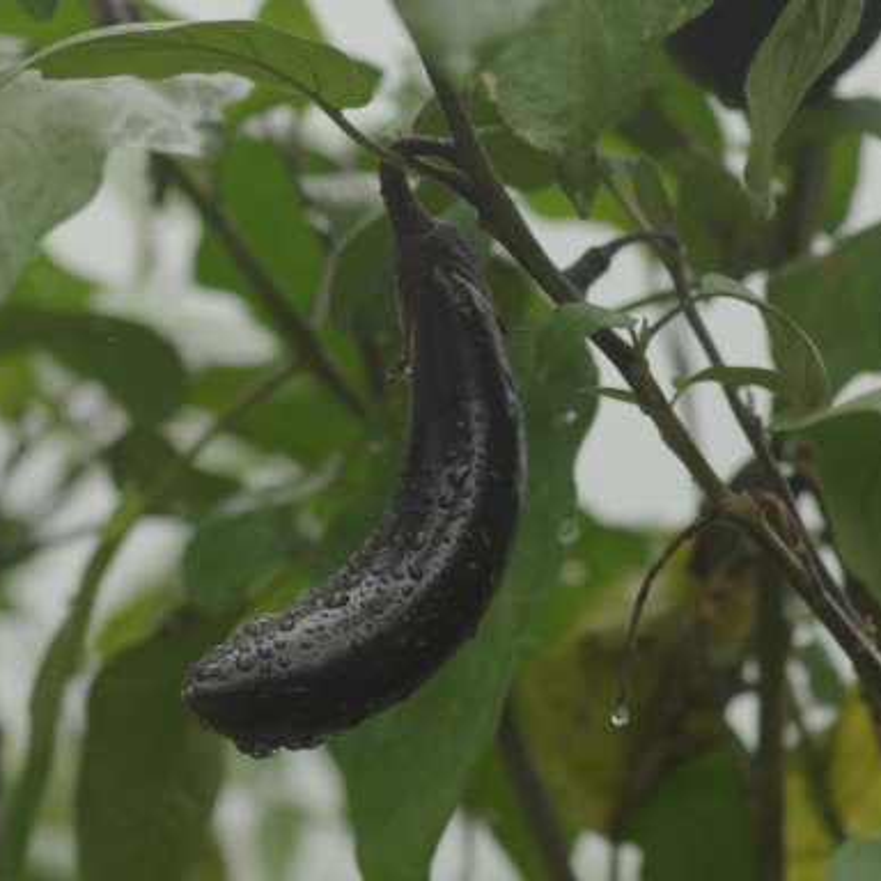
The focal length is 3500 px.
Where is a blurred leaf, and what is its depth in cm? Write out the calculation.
Position in the image: (480, 675)
Edges: (370, 877), (586, 354)
Size in pixels = sqrt((586 - 370)^2 + (877 - 354)^2) = 566 px
Physical size: about 17.3 cm
Depth = focal length * physical size / size in pixels = 3500 * 17.3 / 566 = 107.0 cm
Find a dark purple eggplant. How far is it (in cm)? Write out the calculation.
Position in the image: (414, 533)
Edges: (294, 749), (478, 262)
Size in pixels = sqrt((478 - 294)^2 + (749 - 262)^2) = 521 px
Physical size: about 13.6 cm
Depth = focal length * physical size / size in pixels = 3500 * 13.6 / 521 = 91.4 cm
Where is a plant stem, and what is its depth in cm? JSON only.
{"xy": [703, 471], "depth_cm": 94.0}
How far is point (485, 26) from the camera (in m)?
0.802
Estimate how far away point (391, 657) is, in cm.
90.5
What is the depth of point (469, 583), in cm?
91.1
